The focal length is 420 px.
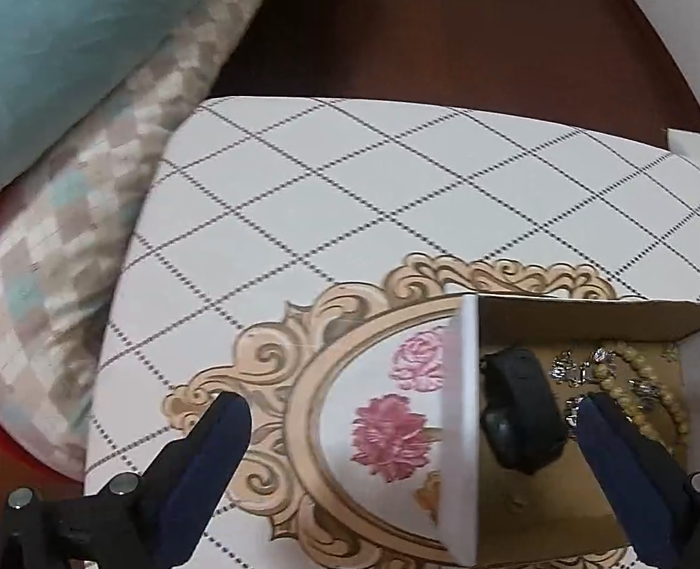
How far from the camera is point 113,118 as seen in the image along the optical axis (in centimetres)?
30.5

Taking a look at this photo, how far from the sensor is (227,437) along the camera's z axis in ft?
0.327

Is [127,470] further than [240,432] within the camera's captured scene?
Yes

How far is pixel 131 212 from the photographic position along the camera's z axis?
31.6 centimetres

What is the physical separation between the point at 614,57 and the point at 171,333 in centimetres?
138.1

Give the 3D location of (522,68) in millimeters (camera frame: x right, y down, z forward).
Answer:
(439, -577, 941)

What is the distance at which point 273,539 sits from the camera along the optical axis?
0.202 metres

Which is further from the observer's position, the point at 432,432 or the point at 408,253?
the point at 408,253

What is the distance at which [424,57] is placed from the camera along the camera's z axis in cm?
95.5

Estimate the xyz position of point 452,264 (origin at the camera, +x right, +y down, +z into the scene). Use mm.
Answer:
(64, -13, 258)

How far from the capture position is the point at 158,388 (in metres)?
0.236

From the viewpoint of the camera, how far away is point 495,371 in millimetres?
187

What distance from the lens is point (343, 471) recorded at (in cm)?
21.5

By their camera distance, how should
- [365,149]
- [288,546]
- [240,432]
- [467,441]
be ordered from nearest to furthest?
[240,432], [467,441], [288,546], [365,149]

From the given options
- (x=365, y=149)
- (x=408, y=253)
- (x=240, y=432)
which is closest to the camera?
(x=240, y=432)

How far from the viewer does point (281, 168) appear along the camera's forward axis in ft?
0.952

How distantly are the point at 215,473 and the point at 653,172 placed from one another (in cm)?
37.2

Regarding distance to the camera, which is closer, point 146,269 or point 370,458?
point 370,458

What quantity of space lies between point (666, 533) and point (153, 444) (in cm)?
25.2

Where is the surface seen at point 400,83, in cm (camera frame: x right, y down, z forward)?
(10.9, -47.8, 91.9)

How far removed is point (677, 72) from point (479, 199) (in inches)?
47.24

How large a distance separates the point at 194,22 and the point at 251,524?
0.457 m

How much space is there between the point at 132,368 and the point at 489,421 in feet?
0.713
